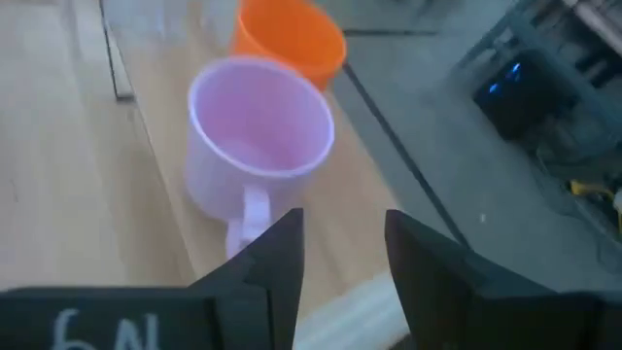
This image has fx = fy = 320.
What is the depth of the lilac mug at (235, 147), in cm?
21.6
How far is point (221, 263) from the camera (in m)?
0.215
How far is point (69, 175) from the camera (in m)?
0.342
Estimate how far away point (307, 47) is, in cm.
27.4
